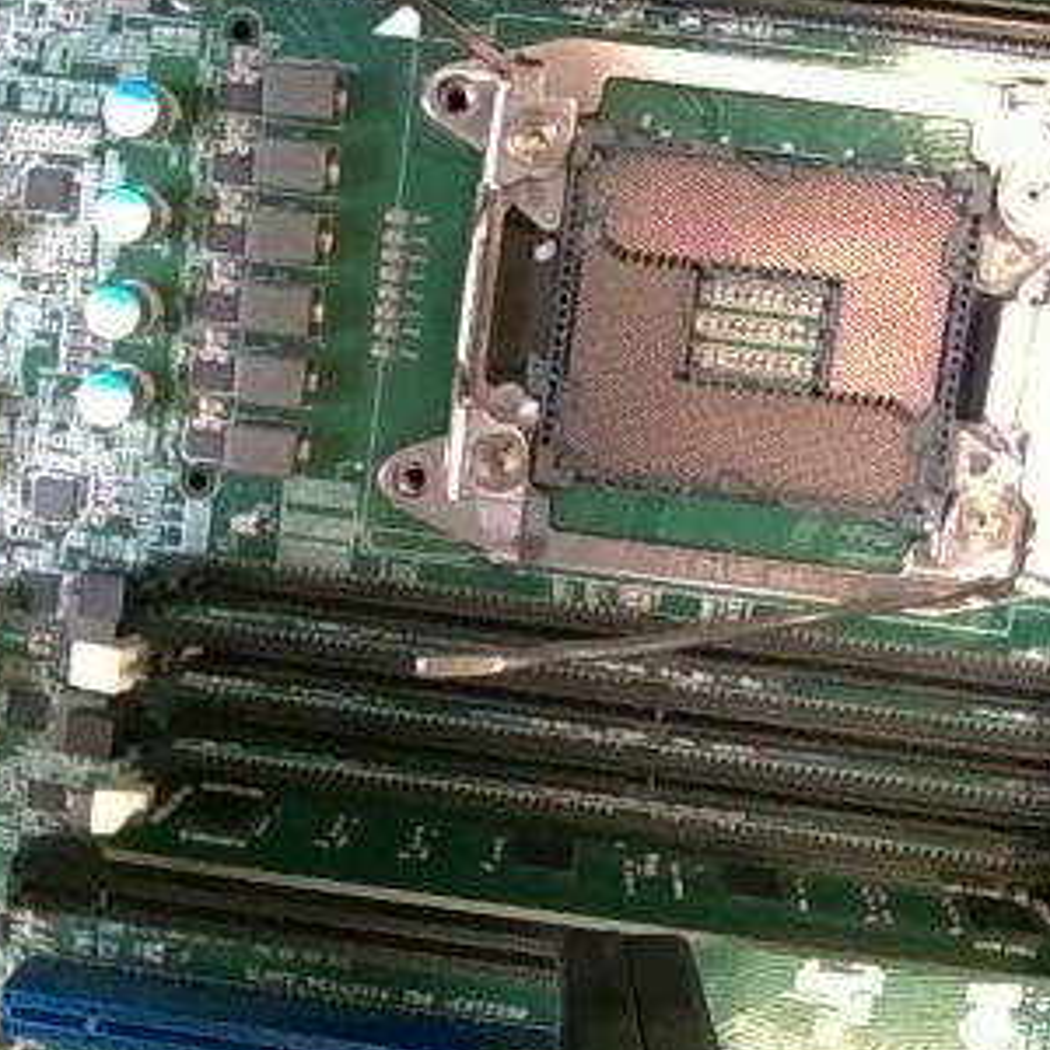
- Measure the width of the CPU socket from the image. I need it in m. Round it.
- Approx. 0.06 m
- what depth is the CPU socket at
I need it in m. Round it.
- Approx. 0.20 m
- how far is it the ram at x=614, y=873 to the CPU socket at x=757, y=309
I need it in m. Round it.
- Approx. 0.08 m
